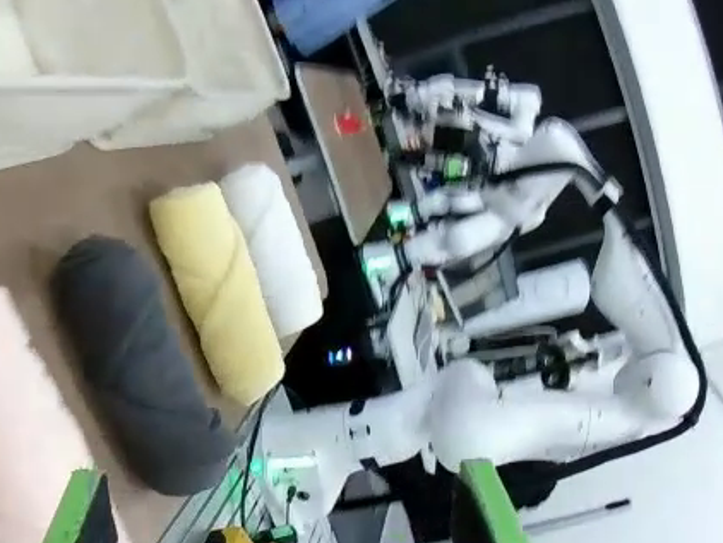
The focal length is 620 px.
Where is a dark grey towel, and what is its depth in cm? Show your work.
Location: (175, 442)
Endpoints: (78, 244), (198, 491)
Span in the image = √((198 - 78)² + (491 - 244)²) = 275 px
True span ≈ 20.6 cm
Depth = focal length × true span / span in the image = 620 × 20.6 / 275 = 46.4 cm
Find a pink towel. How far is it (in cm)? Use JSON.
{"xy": [11, 442], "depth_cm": 29.7}
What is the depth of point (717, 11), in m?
2.951
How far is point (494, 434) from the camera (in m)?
0.828
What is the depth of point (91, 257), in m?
0.423
